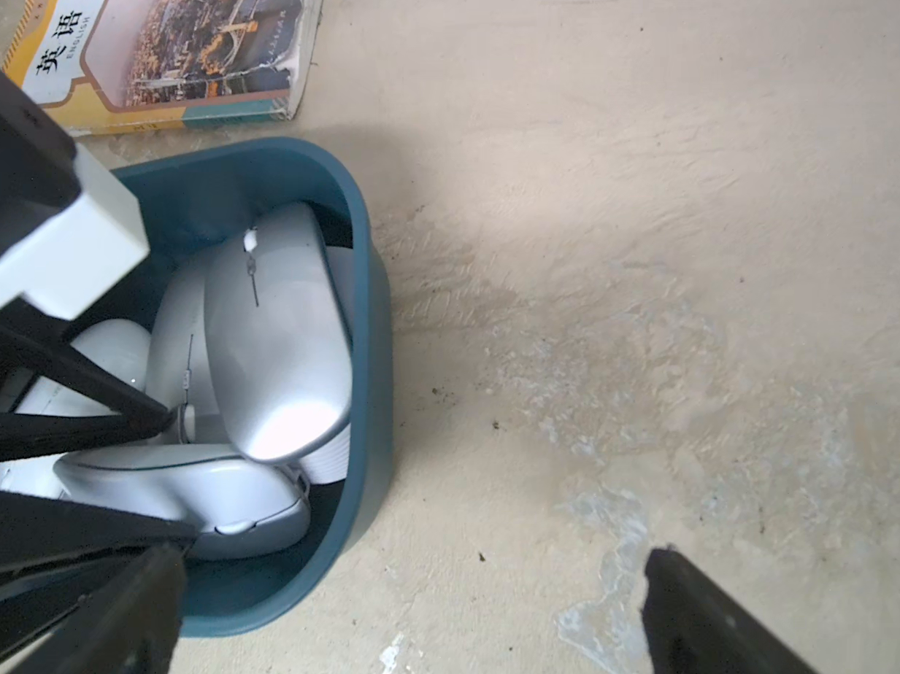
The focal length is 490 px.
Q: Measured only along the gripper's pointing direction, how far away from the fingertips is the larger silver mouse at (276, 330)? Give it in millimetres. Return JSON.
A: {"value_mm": 102}
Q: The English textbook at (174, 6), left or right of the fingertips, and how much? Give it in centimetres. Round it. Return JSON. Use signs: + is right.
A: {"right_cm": -16}
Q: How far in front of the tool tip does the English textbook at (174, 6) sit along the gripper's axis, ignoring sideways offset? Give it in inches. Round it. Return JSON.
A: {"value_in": 12}
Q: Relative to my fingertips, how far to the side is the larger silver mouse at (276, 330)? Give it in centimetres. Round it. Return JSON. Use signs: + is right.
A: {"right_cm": -5}
